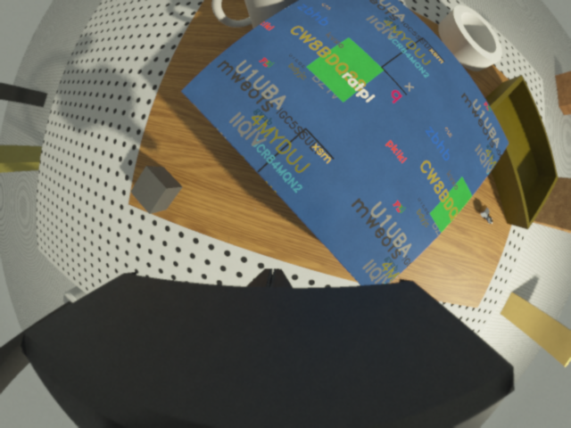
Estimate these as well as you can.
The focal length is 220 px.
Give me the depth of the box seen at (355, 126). approximately 15.1 centimeters
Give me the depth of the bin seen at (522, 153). approximately 22.3 centimeters
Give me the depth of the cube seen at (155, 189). approximately 22.1 centimeters
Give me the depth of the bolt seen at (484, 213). approximately 23.4 centimeters
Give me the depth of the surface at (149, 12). approximately 21.6 centimeters
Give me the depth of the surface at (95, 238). approximately 28.0 centimeters
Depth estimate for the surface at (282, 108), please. approximately 15.1 centimeters
